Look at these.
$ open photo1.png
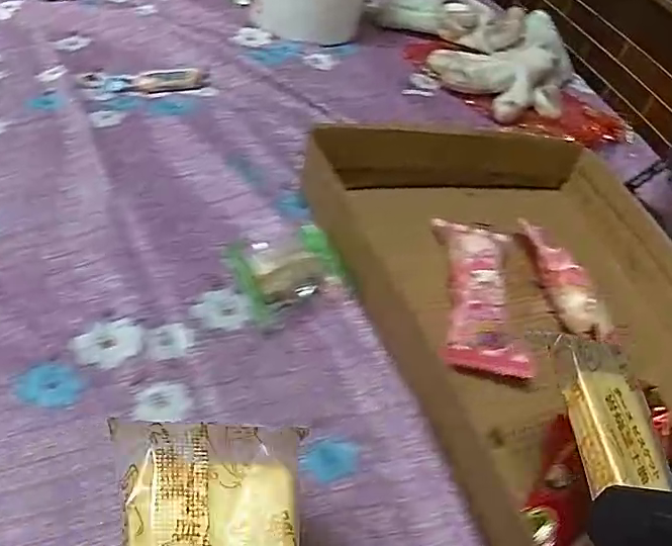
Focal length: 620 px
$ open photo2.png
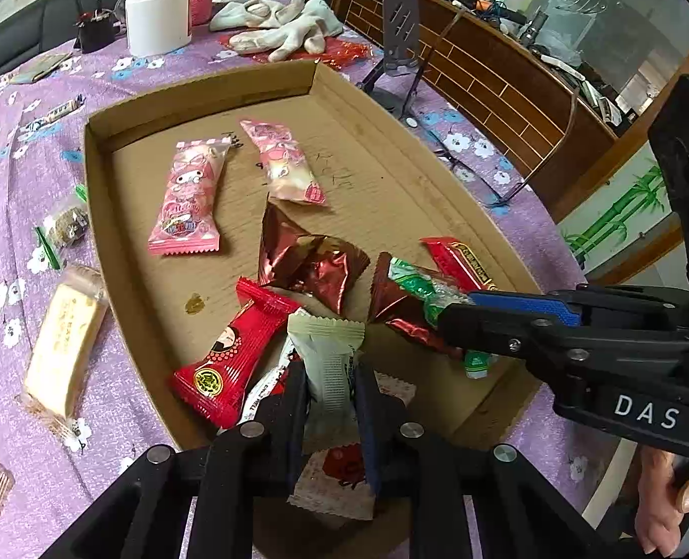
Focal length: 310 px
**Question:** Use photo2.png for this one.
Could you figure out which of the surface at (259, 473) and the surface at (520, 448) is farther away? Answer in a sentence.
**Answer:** From the camera's viewpoint, the farther of the surface at (259, 473) and the surface at (520, 448) is the surface at (520, 448).

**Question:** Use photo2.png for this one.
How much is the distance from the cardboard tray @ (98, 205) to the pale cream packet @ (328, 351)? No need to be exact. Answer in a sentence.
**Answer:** Going straight from the cardboard tray @ (98, 205) to the pale cream packet @ (328, 351) covers 150 millimetres.

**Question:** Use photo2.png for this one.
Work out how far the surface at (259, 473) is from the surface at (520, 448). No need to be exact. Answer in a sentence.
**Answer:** distance from the surface at (259, 473) to the surface at (520, 448) is roughly 181 millimetres

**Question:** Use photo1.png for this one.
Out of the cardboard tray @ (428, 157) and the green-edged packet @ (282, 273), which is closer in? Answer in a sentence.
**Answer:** Between the cardboard tray @ (428, 157) and the green-edged packet @ (282, 273), the lens is nearest to the green-edged packet.

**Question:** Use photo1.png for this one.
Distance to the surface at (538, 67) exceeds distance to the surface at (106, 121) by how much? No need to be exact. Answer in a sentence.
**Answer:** The depth of the surface at (538, 67) exceeds that of the surface at (106, 121) by 156 millimetres.

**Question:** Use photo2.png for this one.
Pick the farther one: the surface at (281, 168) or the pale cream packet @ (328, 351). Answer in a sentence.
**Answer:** Between the surface at (281, 168) and the pale cream packet @ (328, 351), the greater distance from the camera belongs to the surface at (281, 168).

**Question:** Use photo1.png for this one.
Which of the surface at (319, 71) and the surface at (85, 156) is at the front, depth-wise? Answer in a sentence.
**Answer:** Of the surface at (319, 71) and the surface at (85, 156), the one in front from the camera's view is the surface at (85, 156).

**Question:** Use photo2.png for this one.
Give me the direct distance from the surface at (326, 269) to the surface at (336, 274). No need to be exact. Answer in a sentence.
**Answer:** The distance separating the surface at (326, 269) and the surface at (336, 274) is roughly 6 millimetres.

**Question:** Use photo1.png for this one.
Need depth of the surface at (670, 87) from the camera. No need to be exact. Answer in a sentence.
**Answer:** The picture puts the surface at (670, 87) at a depth of 967 millimetres.

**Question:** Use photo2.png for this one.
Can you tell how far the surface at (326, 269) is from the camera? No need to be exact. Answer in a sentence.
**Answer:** Seen from the camera, the surface at (326, 269) lies at a depth of 147 millimetres.

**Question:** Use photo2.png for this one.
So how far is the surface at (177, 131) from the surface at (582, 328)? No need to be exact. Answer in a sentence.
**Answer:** Between the surface at (177, 131) and the surface at (582, 328), the distance is 274 millimetres.

